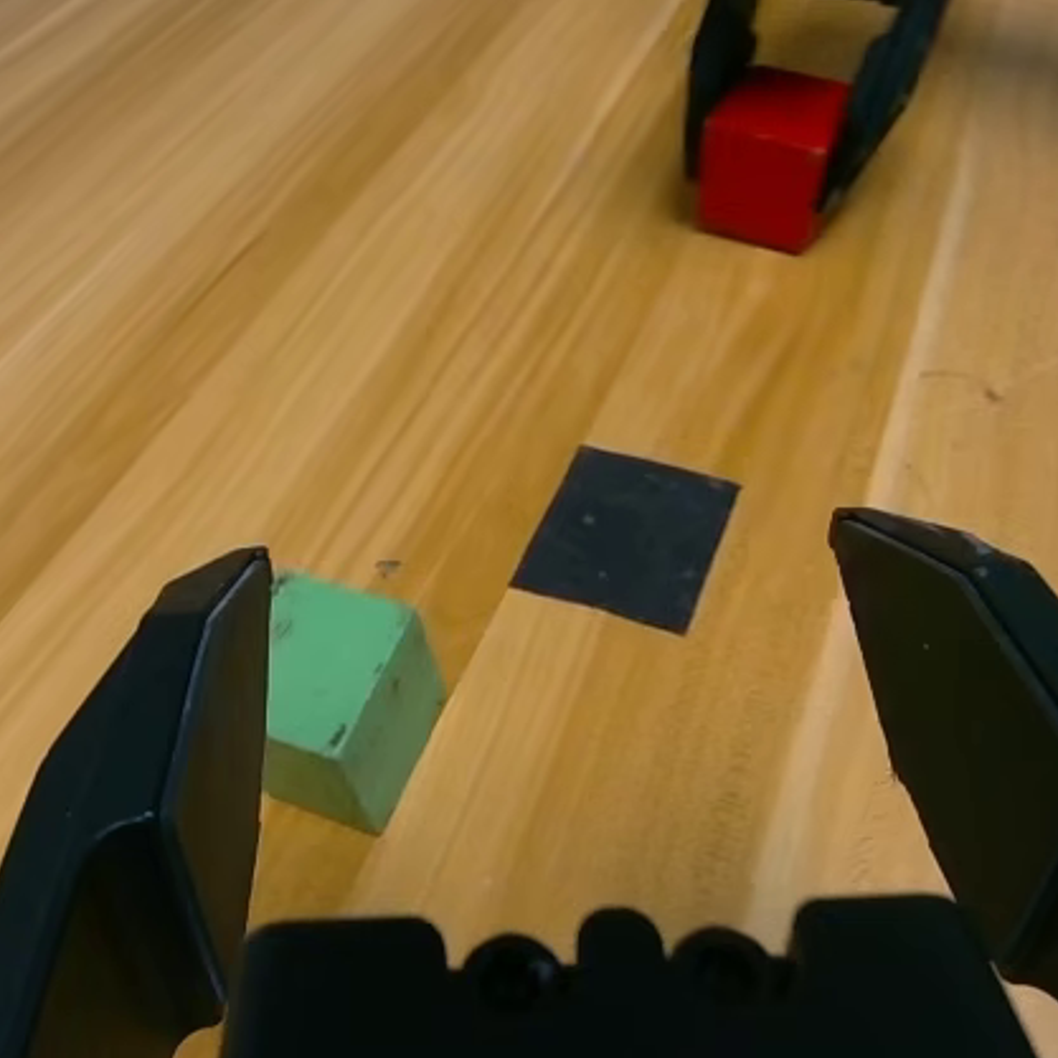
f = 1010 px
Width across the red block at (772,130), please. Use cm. 3.9 centimeters
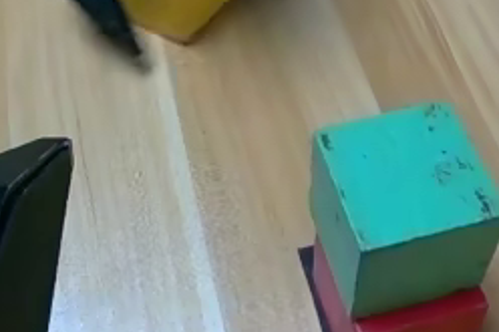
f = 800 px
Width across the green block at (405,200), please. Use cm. 5.1 centimeters
